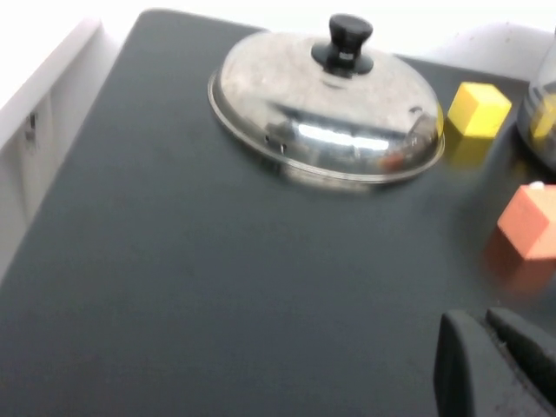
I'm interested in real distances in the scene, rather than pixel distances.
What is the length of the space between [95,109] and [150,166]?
0.279 ft

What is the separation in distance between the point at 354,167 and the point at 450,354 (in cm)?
31.9

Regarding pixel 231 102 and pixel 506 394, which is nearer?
pixel 506 394

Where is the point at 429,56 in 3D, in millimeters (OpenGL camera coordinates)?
(197, 202, -671)

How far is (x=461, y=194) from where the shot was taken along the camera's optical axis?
0.422 m

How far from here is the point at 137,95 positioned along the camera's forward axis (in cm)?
44.4

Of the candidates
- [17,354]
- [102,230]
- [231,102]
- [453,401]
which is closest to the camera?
[453,401]

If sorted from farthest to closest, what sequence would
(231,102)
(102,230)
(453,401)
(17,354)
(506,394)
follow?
1. (231,102)
2. (102,230)
3. (17,354)
4. (453,401)
5. (506,394)

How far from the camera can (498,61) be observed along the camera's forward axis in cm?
67.9

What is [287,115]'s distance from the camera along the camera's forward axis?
0.407 meters

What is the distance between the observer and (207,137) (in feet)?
1.360

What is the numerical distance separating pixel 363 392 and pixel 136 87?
321mm

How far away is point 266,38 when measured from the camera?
489 millimetres

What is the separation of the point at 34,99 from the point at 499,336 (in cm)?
51.3

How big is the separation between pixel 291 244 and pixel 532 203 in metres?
0.172

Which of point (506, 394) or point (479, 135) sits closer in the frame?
point (506, 394)

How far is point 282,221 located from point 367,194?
81 millimetres

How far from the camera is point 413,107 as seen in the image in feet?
1.460

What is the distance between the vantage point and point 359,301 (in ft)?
1.013

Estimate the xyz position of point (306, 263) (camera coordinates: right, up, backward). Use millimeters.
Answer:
(20, -30, -325)

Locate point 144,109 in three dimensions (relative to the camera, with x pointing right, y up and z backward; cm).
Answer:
(-10.6, 8.7, -42.9)

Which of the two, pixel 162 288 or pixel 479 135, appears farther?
pixel 479 135

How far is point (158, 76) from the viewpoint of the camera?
478 mm
